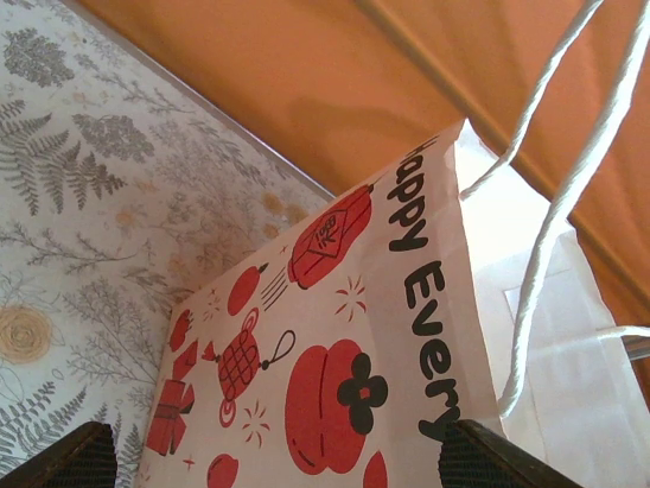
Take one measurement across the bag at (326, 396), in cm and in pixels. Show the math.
Actual size: about 28.8 cm
Edge pixels: (141, 469), (596, 291)
Size in the image = sqrt((596 - 141)^2 + (469 - 291)^2) = 489 px
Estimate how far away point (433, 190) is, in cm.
17.8
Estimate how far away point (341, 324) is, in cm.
19.9
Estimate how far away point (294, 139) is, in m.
0.587
